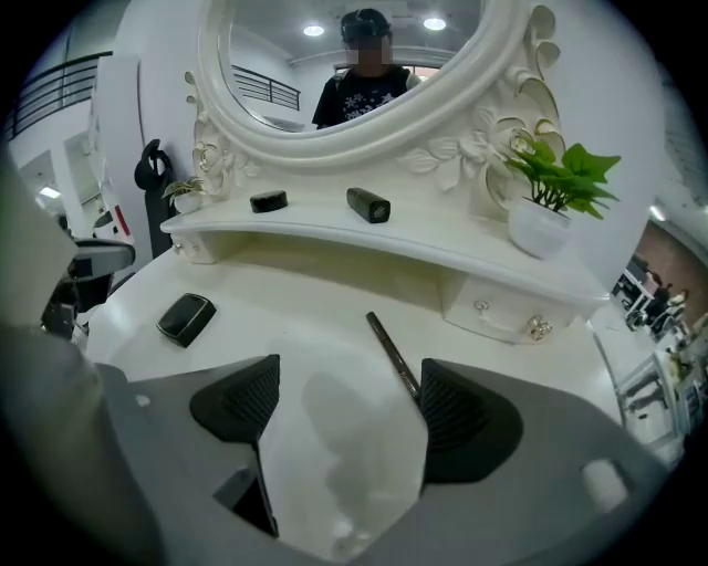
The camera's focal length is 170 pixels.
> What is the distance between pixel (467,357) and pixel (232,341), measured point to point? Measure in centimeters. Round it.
24 centimeters
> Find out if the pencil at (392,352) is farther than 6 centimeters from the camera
yes
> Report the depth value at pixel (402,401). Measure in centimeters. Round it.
11 centimeters
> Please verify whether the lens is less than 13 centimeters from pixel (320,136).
no
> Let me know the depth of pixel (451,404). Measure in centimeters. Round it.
5 centimeters
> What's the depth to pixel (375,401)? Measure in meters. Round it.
0.11 meters
